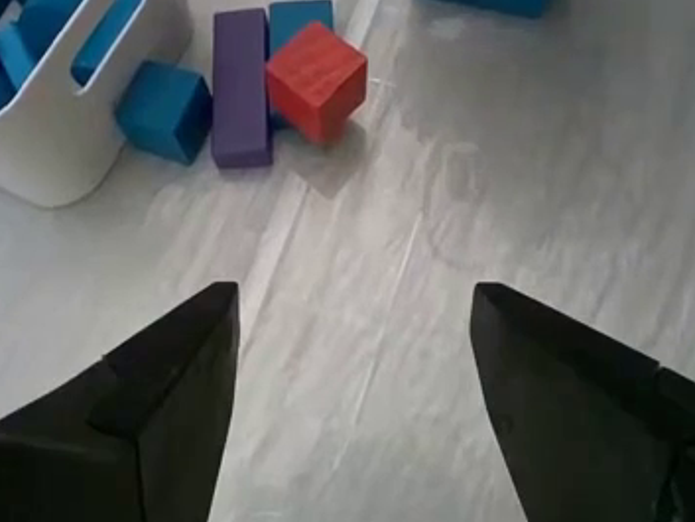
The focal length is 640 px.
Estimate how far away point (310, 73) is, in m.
0.245
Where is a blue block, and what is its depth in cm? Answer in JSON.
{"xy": [166, 101], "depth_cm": 26.6}
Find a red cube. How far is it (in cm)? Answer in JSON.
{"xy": [315, 69], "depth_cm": 24.5}
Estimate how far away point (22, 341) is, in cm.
26.5
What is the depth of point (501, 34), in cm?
29.4
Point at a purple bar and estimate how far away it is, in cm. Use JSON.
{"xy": [241, 105], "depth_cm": 27.8}
